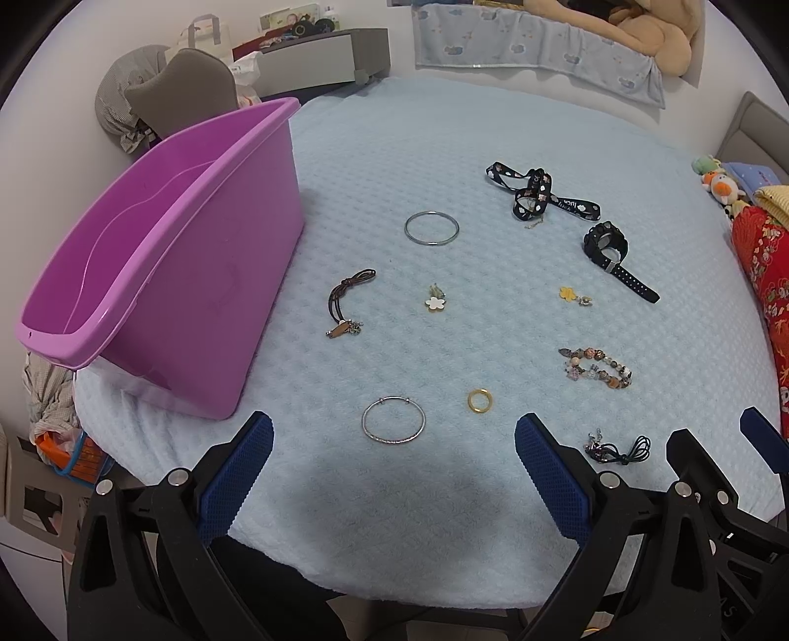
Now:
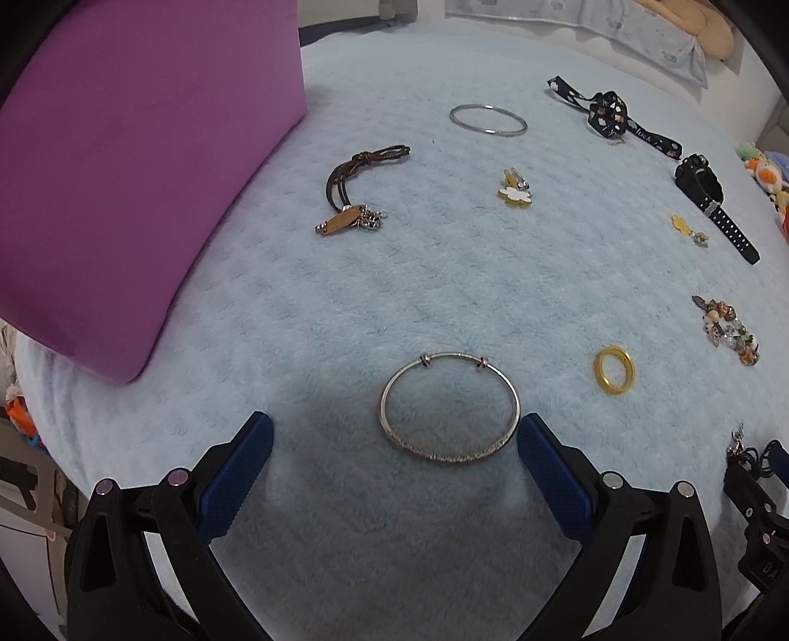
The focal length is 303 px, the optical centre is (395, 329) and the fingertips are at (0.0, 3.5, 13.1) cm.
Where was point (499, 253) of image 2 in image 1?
[420, 343]
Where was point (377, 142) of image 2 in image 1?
[355, 262]
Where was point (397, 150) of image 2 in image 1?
[367, 272]
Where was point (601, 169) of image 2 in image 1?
[507, 262]
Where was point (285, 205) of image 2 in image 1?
[305, 315]
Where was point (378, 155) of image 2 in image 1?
[356, 279]
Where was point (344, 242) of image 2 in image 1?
[341, 341]
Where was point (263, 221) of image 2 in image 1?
[293, 325]
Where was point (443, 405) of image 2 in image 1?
[390, 419]
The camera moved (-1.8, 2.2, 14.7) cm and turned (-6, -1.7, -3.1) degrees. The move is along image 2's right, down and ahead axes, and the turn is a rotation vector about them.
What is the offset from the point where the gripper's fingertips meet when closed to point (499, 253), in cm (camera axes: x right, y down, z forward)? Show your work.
Same point in image 1: (420, 343)
Lens distortion: too large to triangulate
Depth by eye ≈ 13.8 cm
Right of the camera ≈ 5.1 cm
Down from the camera ≈ -3.7 cm
From the fingertips = (right, down, depth) − fingertips = (5.1, -3.7, 13.8) − (0.0, 3.5, 13.1) = (5.1, -7.2, 0.7) cm
Between the fingers? no
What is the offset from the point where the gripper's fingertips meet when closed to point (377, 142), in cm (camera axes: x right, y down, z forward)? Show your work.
Same point in image 1: (355, 262)
Lens distortion: too large to triangulate
Depth by eye ≈ 19.4 cm
Right of the camera ≈ -1.3 cm
Down from the camera ≈ -13.9 cm
From the fingertips = (right, down, depth) − fingertips = (-1.3, -13.9, 19.4) − (0.0, 3.5, 13.1) = (-1.3, -17.4, 6.3) cm
Between the fingers? no
